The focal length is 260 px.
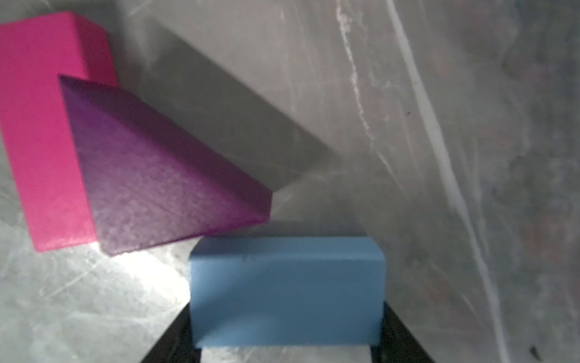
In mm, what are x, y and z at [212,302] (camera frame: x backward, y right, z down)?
(-79, -23, 33)

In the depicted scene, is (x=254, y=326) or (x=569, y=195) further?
(x=569, y=195)

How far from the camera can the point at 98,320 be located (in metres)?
0.095

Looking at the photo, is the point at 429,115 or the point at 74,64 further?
the point at 429,115

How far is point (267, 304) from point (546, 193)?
107 millimetres

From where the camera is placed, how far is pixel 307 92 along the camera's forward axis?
0.293 ft

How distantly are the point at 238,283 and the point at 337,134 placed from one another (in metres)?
0.055

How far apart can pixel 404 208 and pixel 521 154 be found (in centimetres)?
4.5

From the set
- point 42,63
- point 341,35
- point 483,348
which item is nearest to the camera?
point 42,63

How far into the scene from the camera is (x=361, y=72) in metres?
0.090

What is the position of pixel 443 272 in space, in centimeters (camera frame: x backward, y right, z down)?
(-10.5, 5.7, 3.1)

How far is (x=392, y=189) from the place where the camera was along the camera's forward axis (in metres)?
0.098

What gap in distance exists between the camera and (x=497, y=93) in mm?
96

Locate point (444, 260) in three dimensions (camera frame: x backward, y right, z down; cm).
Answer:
(-10.4, 5.7, 2.7)

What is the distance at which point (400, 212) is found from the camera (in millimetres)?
100

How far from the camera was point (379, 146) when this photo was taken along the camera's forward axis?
3.73 inches

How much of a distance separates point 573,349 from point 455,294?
54mm

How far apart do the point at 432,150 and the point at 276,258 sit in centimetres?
6.5

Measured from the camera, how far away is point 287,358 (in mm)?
104

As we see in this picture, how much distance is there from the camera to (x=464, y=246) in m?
0.104

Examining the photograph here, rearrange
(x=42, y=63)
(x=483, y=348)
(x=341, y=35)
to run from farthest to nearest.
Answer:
(x=483, y=348) → (x=341, y=35) → (x=42, y=63)

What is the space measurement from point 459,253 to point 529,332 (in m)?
0.043

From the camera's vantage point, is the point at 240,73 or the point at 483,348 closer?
the point at 240,73
